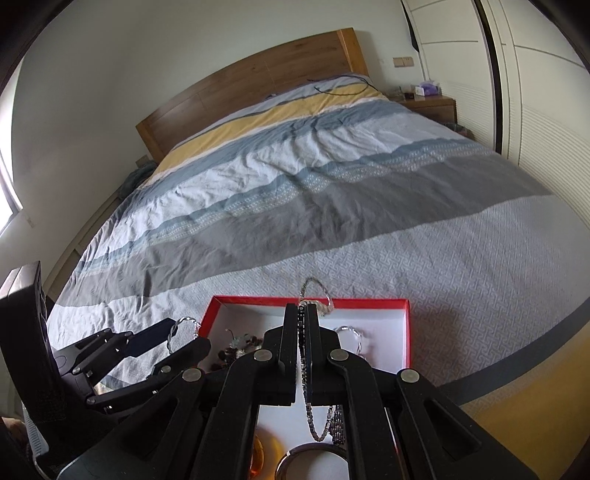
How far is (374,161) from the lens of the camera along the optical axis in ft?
1.355

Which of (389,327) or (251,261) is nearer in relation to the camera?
(389,327)

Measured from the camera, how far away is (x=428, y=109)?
3.478 ft

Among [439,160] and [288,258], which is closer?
[288,258]

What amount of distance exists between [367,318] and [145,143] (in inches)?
84.05

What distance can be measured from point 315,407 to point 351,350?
0.061 metres

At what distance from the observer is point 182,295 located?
1.051ft

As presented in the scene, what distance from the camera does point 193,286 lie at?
0.326 m

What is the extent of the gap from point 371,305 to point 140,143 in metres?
2.232

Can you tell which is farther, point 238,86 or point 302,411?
point 238,86

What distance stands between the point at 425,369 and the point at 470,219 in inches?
7.57

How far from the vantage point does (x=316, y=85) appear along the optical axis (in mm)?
1101

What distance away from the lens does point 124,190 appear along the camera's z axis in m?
1.505

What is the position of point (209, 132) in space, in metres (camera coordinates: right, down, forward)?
(-0.558, -0.730, 1.176)

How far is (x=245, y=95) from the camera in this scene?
4.269ft

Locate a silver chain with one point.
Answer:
[309, 418]

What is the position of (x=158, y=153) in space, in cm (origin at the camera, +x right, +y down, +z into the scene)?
(-122.7, -84.9, 154.6)

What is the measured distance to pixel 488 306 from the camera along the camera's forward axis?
153 mm
